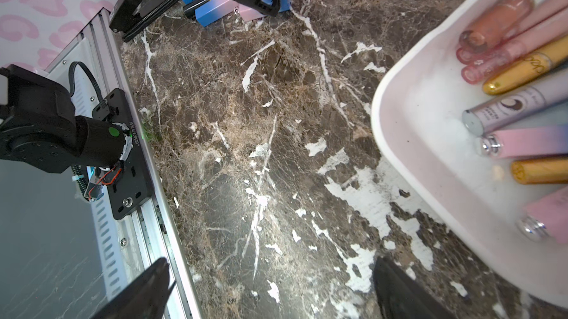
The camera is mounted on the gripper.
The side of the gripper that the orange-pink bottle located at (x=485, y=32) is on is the right.
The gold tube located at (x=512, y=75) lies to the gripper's right.
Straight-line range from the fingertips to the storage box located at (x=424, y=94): 20.5 cm.
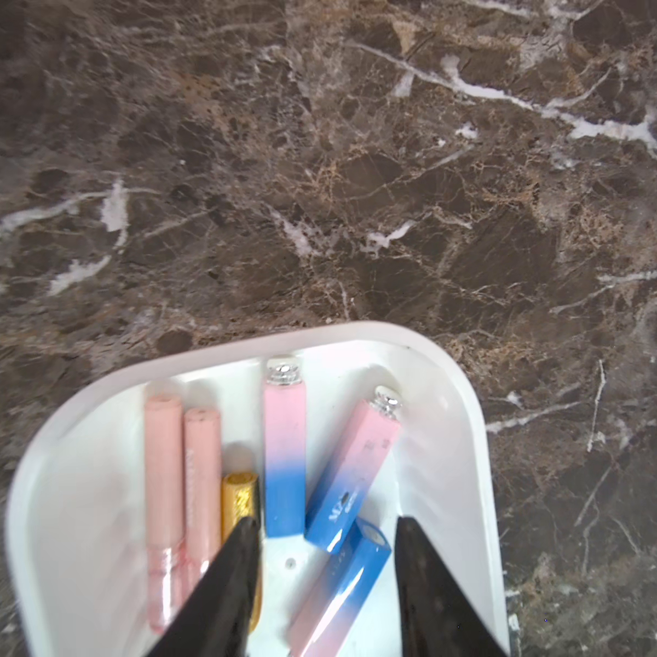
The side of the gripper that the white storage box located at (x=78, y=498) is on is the left.
